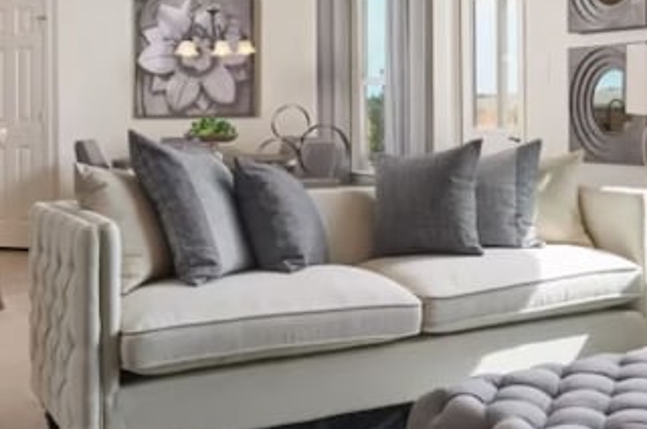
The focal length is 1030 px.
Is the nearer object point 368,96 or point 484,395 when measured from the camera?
point 484,395

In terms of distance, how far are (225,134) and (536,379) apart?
18.9ft

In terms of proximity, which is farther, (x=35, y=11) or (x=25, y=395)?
(x=35, y=11)

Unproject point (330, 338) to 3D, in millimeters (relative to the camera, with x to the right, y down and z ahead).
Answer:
(22, 381, 3169)

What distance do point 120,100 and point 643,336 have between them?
212 inches

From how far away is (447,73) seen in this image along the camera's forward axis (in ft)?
23.4

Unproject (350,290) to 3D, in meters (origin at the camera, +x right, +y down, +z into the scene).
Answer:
(0.09, 0.24, 3.25)

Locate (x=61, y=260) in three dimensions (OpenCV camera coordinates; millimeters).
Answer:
(-774, 134, 3070)

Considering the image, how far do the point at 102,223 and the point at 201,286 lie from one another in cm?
39

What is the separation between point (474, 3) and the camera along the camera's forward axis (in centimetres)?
684

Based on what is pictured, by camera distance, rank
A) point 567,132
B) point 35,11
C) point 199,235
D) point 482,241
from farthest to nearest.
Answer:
1. point 35,11
2. point 567,132
3. point 482,241
4. point 199,235

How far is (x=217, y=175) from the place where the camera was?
11.5 feet

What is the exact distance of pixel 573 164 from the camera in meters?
4.18

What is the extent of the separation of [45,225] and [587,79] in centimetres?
344

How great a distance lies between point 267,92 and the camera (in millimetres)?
8838

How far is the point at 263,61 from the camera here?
28.9 feet

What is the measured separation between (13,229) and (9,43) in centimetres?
145

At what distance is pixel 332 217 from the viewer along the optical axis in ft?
12.8

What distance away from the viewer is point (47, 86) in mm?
8041

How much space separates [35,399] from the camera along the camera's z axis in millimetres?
3877

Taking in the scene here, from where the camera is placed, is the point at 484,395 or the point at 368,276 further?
the point at 368,276

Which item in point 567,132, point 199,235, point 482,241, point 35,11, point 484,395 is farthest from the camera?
point 35,11

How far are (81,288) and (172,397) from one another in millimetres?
411
